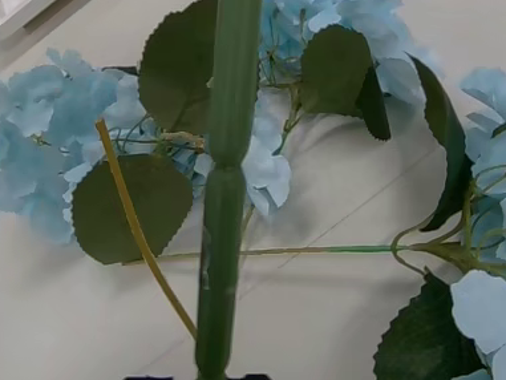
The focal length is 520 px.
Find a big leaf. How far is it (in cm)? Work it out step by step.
Location: (175, 69)
Edges: (170, 130), (180, 12)
Apparent size = √((180 - 170)² + (130 - 12)²) = 118 px
Physical size ≈ 8.1 cm
Depth = focal length × physical size / apparent size = 520 × 8.1 / 118 = 35.7 cm
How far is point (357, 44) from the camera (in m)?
0.31
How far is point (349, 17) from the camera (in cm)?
33.8
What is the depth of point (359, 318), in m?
0.31
